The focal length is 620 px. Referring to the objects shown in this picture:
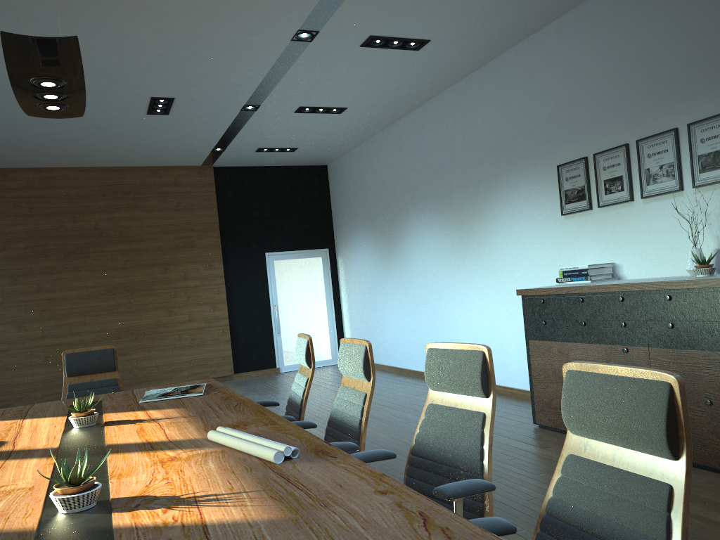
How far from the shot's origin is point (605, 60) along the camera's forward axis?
5.36 metres

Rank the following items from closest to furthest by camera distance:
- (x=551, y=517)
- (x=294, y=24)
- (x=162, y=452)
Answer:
(x=551, y=517) → (x=162, y=452) → (x=294, y=24)

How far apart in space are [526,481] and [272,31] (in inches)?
168

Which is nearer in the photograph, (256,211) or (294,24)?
(294,24)

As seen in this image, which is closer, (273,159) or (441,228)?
(441,228)

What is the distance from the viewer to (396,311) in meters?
9.53

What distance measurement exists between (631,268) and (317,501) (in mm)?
4398

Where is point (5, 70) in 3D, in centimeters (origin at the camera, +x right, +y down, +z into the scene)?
(-330, -212, 580)

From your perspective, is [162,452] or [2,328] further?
[2,328]

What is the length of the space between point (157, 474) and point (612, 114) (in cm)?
480

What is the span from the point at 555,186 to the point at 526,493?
329cm

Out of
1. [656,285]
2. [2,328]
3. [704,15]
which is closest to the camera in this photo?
[656,285]

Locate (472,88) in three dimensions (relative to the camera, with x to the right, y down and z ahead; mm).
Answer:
(1299, -2415, 7169)

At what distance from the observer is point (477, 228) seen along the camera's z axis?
735 cm

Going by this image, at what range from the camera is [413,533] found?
1466 mm

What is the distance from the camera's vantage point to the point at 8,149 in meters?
8.46

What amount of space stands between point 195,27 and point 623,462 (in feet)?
16.5

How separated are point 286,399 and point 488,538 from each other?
7.02 metres

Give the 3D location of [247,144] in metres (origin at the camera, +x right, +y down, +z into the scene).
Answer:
(-1.71, -2.34, 9.46)

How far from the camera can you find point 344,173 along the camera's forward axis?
10.9 m

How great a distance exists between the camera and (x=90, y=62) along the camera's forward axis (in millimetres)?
5792

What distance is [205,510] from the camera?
1768 millimetres

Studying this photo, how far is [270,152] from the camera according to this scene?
1016 cm
